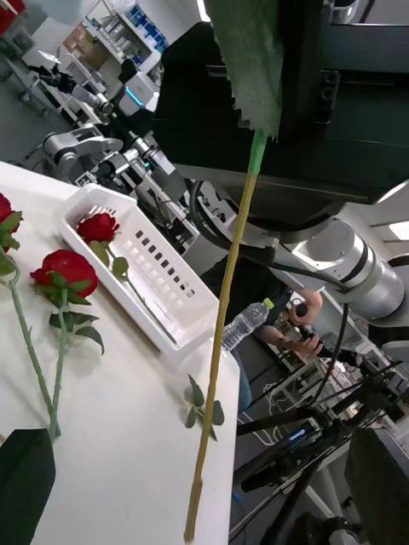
Which is more close to camera, the spot at (x=33, y=509) or the spot at (x=28, y=391)?
a) the spot at (x=28, y=391)
b) the spot at (x=33, y=509)
b) the spot at (x=33, y=509)
Estimate depth: the spot at (x=233, y=178).
a) 497 millimetres
b) 154 millimetres
c) 276 millimetres
d) 894 millimetres
b) 154 millimetres
What's the depth of the spot at (x=340, y=203) in this frame?
a) 115 millimetres
b) 54 millimetres
c) 167 millimetres
d) 79 millimetres
c) 167 millimetres
